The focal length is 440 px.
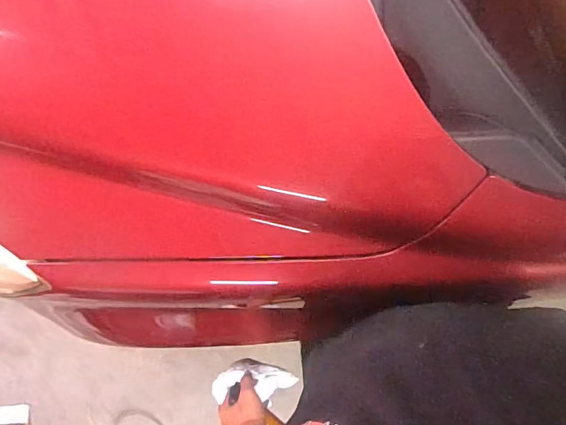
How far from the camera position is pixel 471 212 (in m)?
0.46

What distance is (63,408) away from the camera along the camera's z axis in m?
1.41

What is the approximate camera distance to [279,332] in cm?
75.5

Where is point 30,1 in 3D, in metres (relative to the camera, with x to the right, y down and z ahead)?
(-0.686, -0.575, 1.341)

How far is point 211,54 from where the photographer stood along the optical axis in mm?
2370

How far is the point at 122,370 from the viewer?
1.45 m

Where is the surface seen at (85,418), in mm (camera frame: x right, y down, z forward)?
(-612, 657, 1418)

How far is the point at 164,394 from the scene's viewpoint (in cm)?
143.9

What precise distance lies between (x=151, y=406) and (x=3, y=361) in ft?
1.57

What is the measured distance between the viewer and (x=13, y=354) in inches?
57.74

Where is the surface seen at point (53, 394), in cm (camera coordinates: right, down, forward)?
(-70.5, 57.5, 142.0)

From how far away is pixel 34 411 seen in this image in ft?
4.58

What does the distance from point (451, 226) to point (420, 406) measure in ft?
0.83

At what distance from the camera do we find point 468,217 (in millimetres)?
464
